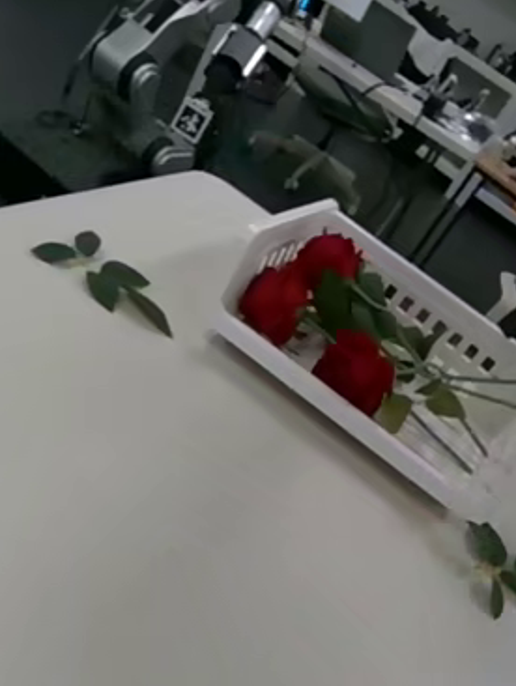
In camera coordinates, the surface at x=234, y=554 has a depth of 54.0cm.
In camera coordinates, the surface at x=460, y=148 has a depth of 277.2cm.
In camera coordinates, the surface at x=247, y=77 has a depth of 209.1cm.
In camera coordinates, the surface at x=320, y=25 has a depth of 310.0cm.
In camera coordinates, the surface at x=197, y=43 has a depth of 219.9cm.
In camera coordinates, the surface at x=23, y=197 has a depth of 235.3cm.
